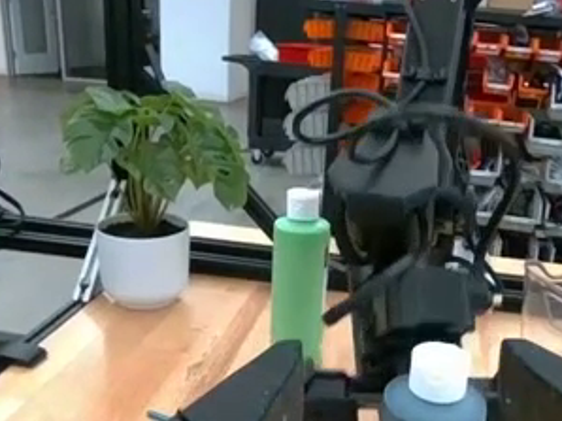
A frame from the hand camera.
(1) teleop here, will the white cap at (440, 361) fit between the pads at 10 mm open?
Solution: no
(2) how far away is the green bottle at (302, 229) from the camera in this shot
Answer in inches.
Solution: 20.4 in
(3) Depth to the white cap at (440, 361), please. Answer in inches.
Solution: 11.1 in
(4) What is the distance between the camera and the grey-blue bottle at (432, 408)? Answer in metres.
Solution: 0.280 m
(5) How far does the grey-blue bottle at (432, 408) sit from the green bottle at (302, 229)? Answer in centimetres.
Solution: 26.5 cm
